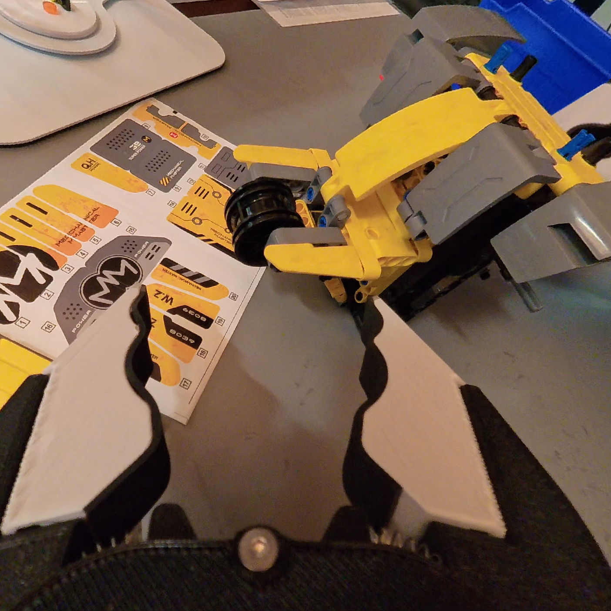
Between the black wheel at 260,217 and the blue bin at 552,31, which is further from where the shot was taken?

the blue bin

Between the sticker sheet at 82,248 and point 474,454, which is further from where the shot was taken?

the sticker sheet at 82,248

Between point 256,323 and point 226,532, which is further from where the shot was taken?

point 256,323

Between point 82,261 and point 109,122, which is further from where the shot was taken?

point 109,122

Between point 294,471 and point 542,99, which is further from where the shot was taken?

point 542,99

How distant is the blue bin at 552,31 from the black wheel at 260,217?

approx. 14.9 inches

